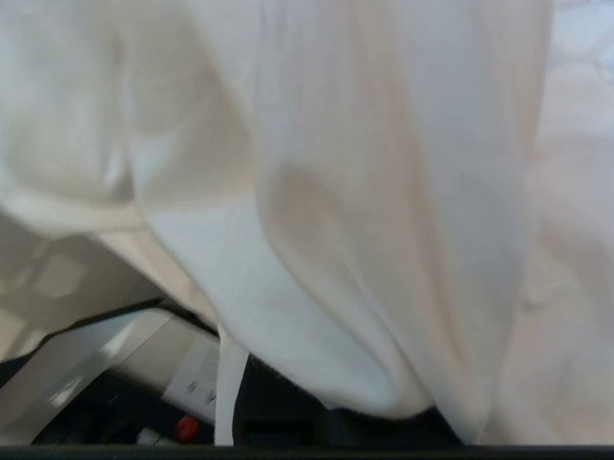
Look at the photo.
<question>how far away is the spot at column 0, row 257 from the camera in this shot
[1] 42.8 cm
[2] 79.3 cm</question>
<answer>2</answer>
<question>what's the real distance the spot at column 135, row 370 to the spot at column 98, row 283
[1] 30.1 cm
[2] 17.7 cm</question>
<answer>1</answer>
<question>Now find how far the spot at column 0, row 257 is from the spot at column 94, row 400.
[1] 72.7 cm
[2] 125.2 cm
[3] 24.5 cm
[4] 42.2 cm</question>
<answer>4</answer>
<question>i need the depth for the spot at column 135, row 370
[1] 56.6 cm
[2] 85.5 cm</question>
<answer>1</answer>
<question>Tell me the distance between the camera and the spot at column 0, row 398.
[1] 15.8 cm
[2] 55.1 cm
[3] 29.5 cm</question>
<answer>2</answer>
